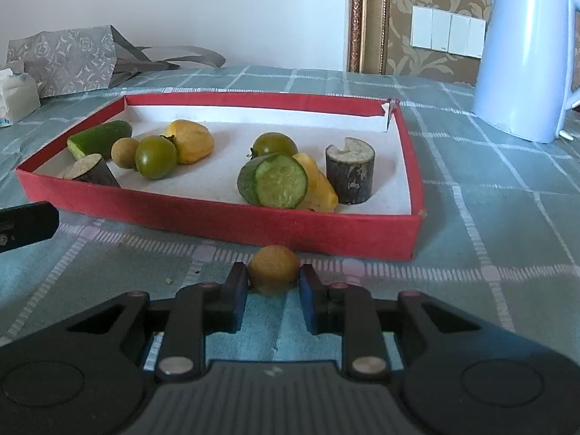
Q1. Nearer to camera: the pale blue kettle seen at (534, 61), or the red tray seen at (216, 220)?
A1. the red tray

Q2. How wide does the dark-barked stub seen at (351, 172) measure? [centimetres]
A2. approximately 3.3 centimetres

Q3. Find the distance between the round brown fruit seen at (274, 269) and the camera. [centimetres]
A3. approximately 13.8 centimetres

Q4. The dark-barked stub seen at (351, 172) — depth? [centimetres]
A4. approximately 21.3 centimetres

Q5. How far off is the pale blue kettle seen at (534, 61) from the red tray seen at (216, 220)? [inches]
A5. approximately 17.5 inches

